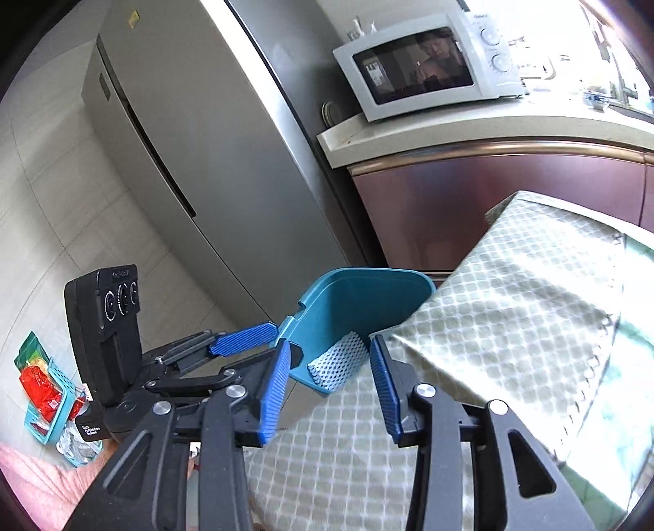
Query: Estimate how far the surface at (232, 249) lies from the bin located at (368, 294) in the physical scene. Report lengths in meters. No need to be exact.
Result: 0.57
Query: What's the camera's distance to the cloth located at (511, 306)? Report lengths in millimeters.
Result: 161
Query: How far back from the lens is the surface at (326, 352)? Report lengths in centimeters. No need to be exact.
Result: 40
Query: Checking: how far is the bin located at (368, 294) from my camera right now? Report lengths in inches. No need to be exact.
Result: 15
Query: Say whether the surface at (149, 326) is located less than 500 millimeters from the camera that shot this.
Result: No.
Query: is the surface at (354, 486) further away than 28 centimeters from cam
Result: No.
